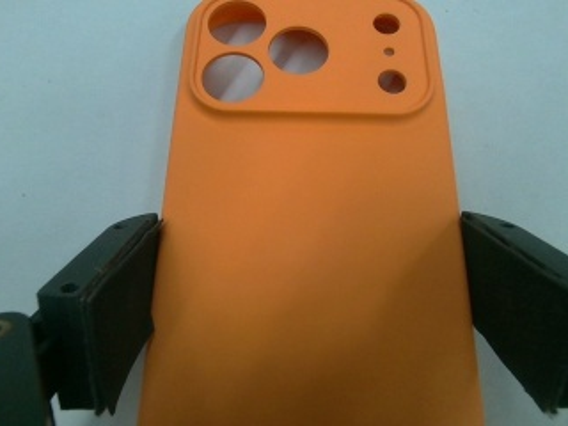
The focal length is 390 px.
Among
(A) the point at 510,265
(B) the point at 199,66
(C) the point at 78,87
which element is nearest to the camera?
(A) the point at 510,265

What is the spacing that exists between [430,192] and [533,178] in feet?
0.153

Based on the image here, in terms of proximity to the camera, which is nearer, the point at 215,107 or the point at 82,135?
the point at 215,107

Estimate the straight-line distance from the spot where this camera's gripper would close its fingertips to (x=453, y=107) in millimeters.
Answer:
63

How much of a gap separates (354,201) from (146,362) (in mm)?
57

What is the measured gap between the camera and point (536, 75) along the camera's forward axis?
126mm

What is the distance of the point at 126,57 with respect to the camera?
124 mm

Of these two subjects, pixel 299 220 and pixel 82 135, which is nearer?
pixel 299 220

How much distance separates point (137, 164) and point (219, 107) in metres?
0.037

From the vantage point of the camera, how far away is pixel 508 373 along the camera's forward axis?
0.092 m

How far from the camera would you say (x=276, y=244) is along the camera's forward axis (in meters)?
0.085

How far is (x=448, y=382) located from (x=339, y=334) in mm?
23

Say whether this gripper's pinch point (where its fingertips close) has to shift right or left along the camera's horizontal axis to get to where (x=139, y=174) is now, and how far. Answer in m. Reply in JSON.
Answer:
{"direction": "left", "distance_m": 0.048}

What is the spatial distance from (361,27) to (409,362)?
8.3cm

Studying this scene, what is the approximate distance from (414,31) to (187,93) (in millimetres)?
61

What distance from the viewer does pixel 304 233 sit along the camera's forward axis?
0.086 metres

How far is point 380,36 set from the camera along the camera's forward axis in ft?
0.332

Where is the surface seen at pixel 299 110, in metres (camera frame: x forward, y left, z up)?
(0.093, -0.004, 0.025)

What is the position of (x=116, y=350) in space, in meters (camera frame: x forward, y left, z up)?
(0.065, 0.029, -0.024)

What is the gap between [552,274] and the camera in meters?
0.065

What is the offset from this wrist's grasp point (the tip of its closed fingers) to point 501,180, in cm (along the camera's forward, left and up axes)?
(0.0, -5.8, 1.7)

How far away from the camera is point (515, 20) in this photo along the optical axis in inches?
5.19

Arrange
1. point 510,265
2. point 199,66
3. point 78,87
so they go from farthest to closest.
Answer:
1. point 78,87
2. point 199,66
3. point 510,265

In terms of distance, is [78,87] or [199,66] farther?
[78,87]

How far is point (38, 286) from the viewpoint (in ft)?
0.333

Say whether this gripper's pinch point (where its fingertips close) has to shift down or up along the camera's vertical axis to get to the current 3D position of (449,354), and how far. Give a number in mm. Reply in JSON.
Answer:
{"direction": "down", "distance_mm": 21}

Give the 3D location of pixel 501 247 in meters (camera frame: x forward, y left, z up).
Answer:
(0.076, -0.042, -0.007)
